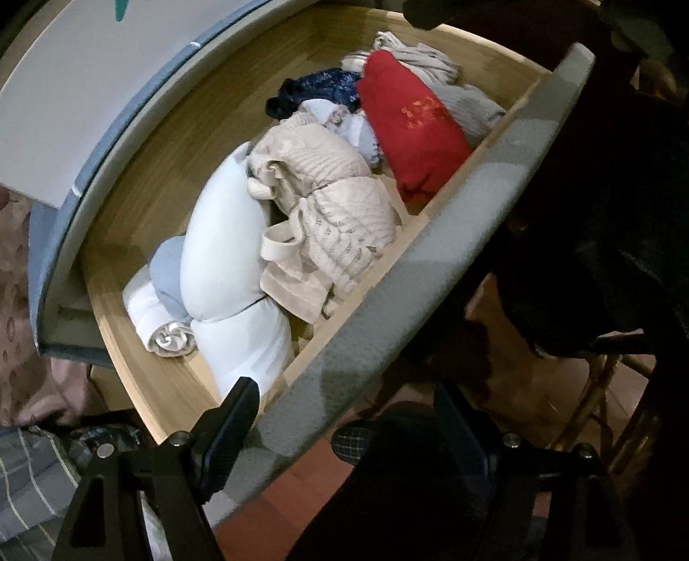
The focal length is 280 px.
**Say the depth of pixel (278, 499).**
Maybe 49.2 centimetres.

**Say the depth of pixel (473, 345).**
Maybe 49.5 centimetres.

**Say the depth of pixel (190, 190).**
Maybe 27.8 centimetres.

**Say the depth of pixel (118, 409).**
Maybe 48.1 centimetres.

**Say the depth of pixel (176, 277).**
Maybe 19.2 centimetres.

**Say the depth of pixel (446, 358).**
Maybe 49.8 centimetres.

